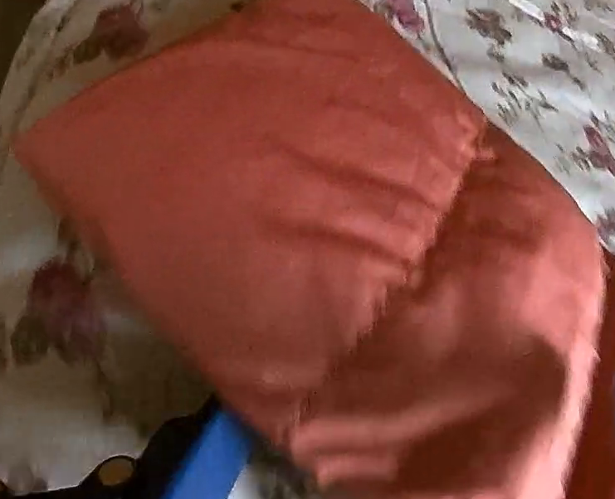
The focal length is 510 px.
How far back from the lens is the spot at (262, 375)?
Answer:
111 mm
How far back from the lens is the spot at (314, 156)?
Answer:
130 mm
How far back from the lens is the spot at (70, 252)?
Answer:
131 mm
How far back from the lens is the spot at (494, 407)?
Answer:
115 mm
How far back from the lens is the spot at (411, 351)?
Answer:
120 mm
